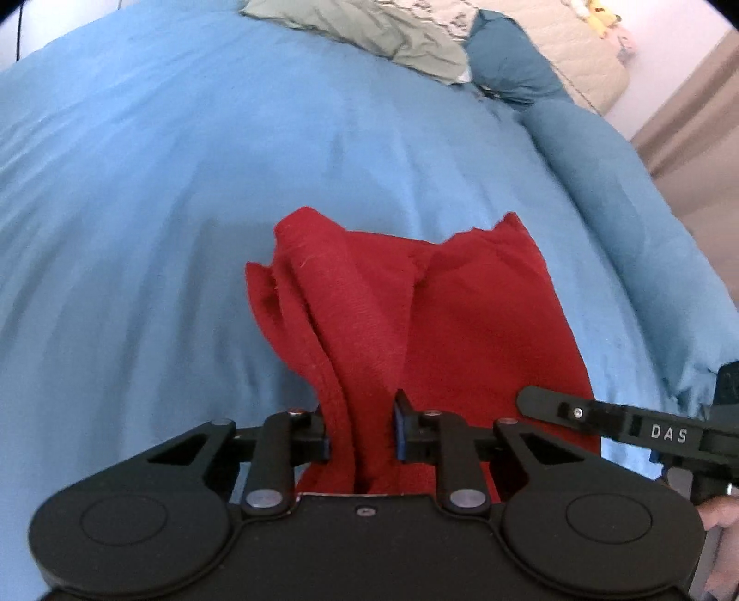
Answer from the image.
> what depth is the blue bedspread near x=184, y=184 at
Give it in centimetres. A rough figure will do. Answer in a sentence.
The depth of the blue bedspread near x=184, y=184 is 24cm.
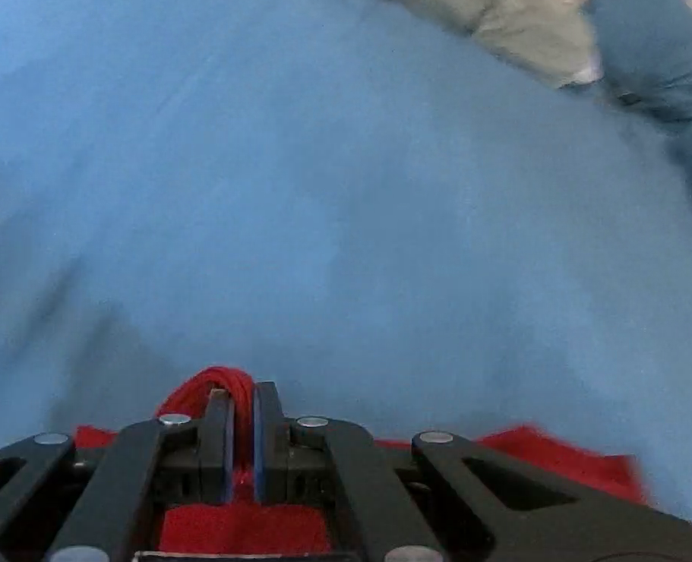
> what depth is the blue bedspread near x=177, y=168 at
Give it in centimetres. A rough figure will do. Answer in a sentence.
The depth of the blue bedspread near x=177, y=168 is 31cm.
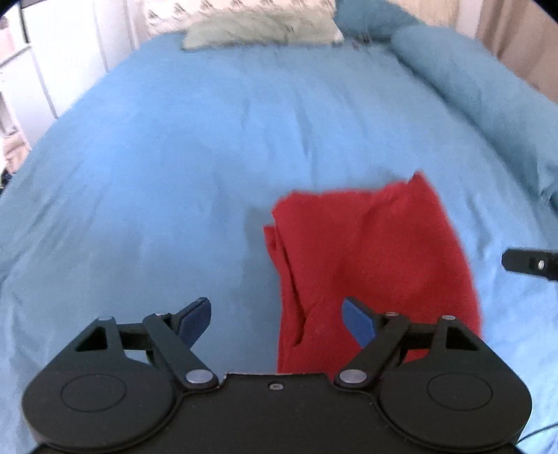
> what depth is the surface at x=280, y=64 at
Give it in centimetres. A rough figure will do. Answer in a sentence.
The depth of the surface at x=280, y=64 is 66cm.
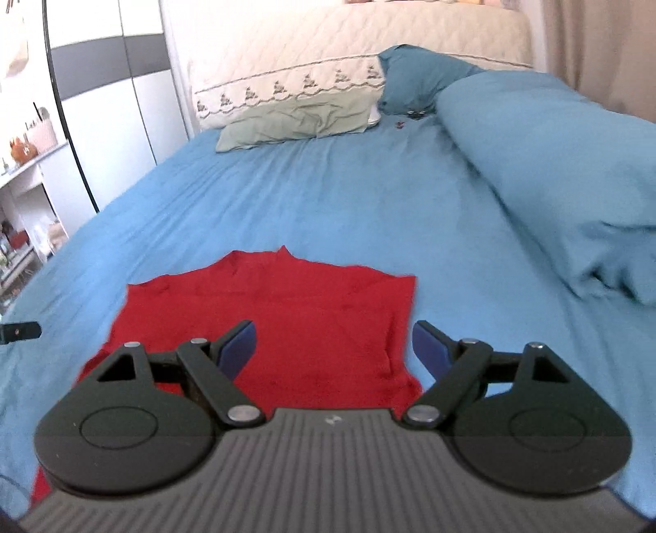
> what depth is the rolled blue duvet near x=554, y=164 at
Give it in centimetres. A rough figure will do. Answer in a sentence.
The depth of the rolled blue duvet near x=554, y=164 is 34cm.
